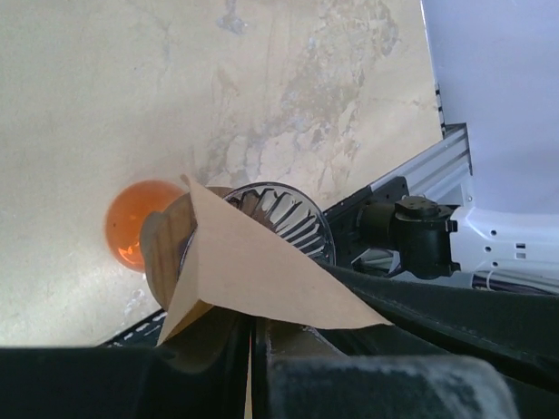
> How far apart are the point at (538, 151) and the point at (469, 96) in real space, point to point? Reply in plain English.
Looks like 14.2 centimetres.
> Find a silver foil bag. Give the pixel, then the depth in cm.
I can't spot any silver foil bag.
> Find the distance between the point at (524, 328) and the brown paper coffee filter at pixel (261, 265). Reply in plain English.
The distance is about 7.1 centimetres.
